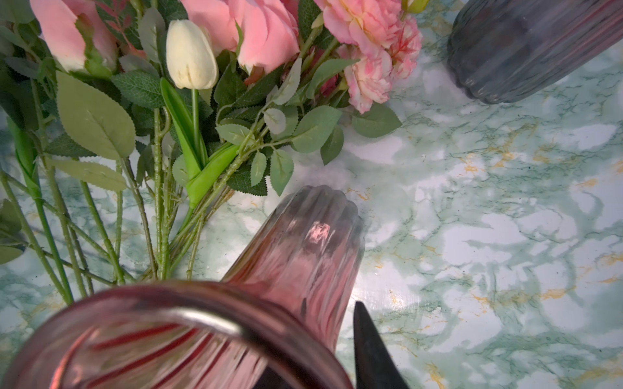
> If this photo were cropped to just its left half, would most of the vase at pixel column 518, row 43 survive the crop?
no
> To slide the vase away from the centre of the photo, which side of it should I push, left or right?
left
